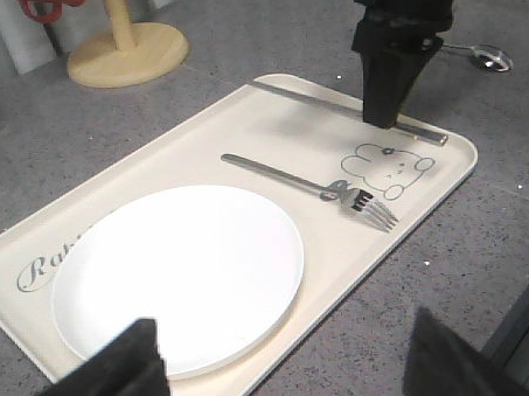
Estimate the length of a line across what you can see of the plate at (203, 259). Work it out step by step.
Physical span ~ 18.2 cm
Edges: (54, 282), (299, 282)
Span in pixels = 299 - 54 = 245 px
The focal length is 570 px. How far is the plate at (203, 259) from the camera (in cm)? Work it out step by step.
Distance from the camera = focal length * physical span / span in pixels = 570 * 18.2 / 245 = 42.3 cm
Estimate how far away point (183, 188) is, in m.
0.489
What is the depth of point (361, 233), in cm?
45.4
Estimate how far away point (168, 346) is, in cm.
39.0
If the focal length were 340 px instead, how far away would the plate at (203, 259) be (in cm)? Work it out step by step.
Distance from the camera = focal length * physical span / span in pixels = 340 * 18.2 / 245 = 25.3 cm
